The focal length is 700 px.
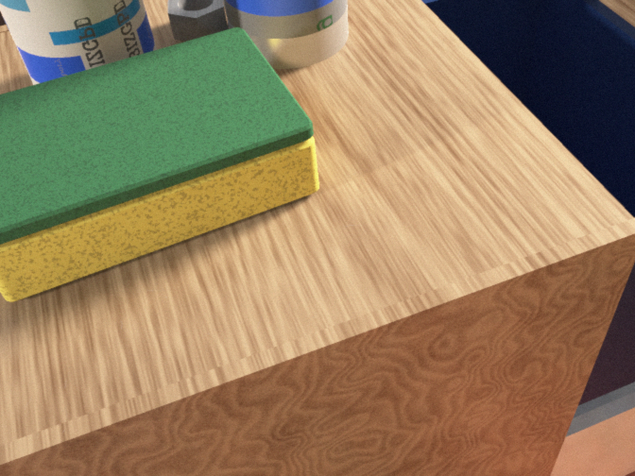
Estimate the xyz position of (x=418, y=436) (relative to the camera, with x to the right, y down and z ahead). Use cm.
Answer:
(4.0, 7.9, 27.5)

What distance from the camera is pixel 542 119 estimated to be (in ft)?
1.55

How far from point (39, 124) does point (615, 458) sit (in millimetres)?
384

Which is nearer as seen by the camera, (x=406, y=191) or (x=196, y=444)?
(x=196, y=444)

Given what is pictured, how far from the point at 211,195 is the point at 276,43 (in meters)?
0.10

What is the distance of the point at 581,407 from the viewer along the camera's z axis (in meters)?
0.50

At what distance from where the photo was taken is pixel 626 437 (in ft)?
1.35

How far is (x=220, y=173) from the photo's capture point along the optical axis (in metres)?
0.23

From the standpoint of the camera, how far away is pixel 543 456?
0.35 meters

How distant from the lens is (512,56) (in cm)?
45.6

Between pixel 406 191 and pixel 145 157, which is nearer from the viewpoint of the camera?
pixel 145 157

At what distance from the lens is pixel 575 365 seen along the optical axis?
284 millimetres

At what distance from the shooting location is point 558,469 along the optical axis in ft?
1.33

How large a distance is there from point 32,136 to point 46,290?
5.1 cm

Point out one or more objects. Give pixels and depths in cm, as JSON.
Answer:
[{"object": "sponge", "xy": [126, 160], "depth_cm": 22.5}, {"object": "nut", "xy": [197, 20], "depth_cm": 31.8}]

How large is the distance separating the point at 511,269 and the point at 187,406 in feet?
0.36

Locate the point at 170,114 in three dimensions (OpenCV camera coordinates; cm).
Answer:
(-5.0, -4.2, 23.9)
